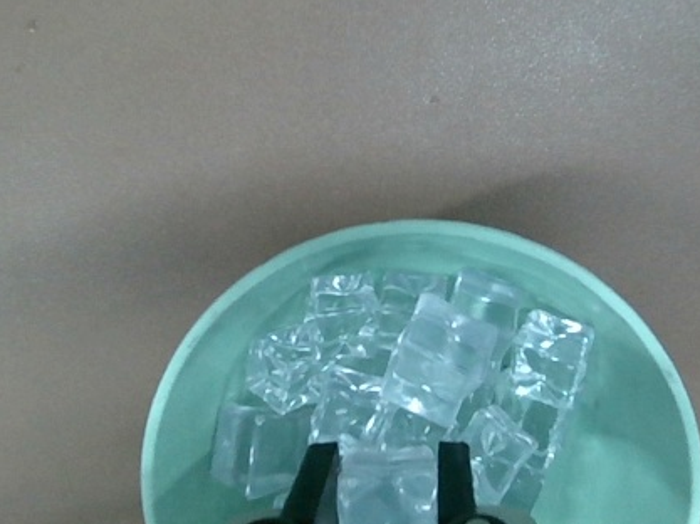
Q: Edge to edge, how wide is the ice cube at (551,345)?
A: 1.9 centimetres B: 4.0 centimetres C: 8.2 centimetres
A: A
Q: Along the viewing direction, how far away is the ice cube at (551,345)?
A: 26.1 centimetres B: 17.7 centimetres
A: B
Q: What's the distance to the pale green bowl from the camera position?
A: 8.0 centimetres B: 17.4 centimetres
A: B
